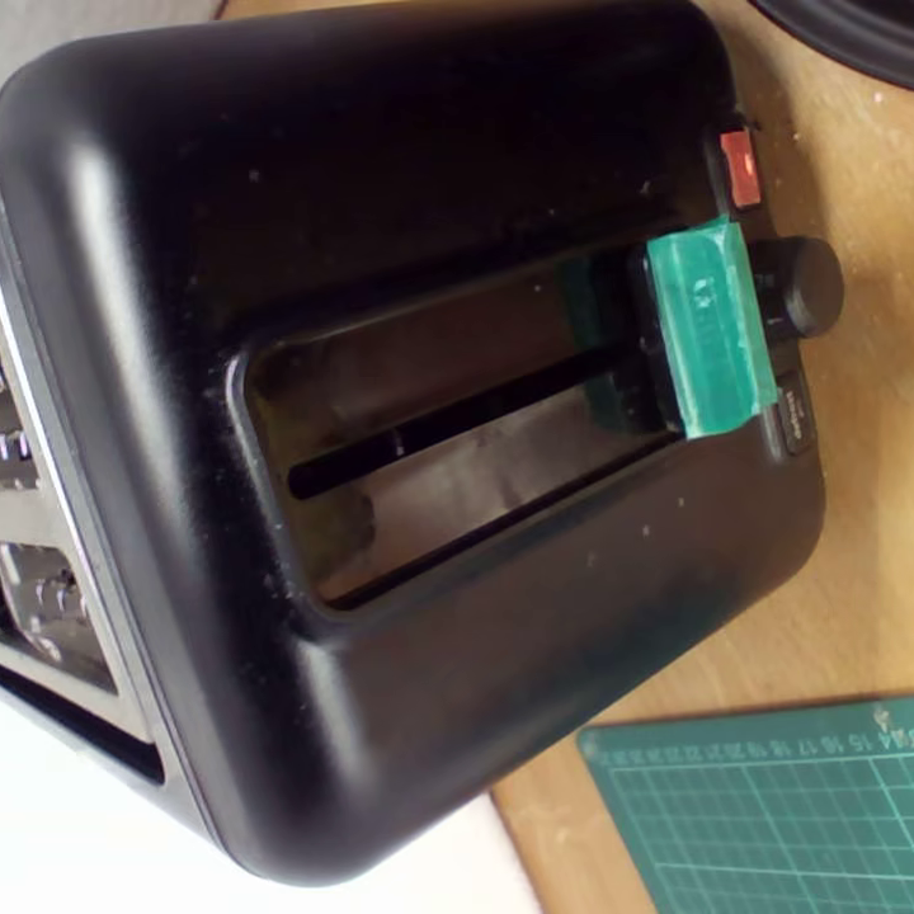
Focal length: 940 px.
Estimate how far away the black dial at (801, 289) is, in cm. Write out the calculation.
True size: about 3.5 cm
Endpoints: (790, 236), (811, 337)
Size in pixels = sqrt((811 - 790)^2 + (337 - 236)^2) = 103 px
Distance = focal length * true size / size in pixels = 940 * 3.5 / 103 = 31.9 cm
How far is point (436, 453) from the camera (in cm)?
25.5
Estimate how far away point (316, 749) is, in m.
0.233
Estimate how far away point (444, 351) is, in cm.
25.8
